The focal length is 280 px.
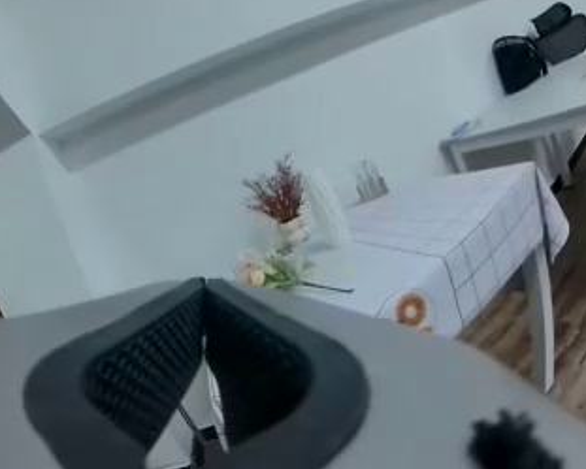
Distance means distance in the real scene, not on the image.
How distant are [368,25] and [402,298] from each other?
129.3cm

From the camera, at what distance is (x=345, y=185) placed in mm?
1213

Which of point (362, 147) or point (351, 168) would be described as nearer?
point (351, 168)

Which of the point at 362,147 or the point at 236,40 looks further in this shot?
the point at 362,147

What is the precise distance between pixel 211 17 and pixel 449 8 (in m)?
1.433

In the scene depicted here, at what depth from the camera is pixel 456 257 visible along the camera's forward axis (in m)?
0.522

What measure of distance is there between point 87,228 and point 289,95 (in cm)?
98.2

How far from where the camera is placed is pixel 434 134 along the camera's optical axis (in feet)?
4.333

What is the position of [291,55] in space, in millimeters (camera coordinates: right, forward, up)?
(27, 1075, 752)

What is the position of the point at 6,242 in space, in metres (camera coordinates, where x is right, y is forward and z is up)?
(-0.976, 0.715, -0.113)

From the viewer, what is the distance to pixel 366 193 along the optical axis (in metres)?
1.047

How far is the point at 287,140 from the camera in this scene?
1.118 metres

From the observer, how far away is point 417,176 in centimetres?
131.2

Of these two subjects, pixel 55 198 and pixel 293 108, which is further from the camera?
pixel 293 108

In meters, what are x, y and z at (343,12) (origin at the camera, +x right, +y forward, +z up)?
(0.285, 1.026, 0.935)

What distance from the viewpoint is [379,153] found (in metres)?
1.243

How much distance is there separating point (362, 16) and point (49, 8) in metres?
1.457

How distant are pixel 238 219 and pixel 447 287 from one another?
772 millimetres

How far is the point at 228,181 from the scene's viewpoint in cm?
107.5

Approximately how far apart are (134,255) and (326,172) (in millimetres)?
837

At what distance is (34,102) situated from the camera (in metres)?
0.673
